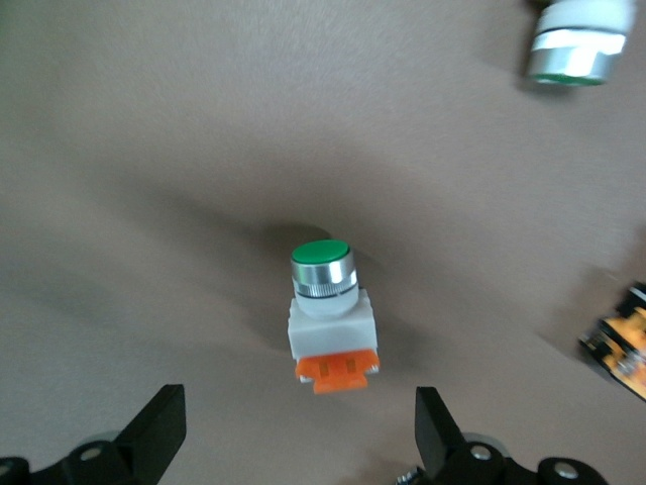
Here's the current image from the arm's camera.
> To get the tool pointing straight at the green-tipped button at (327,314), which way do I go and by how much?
Right: 11 mm, then up: 34 mm.
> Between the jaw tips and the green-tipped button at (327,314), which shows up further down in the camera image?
The jaw tips.
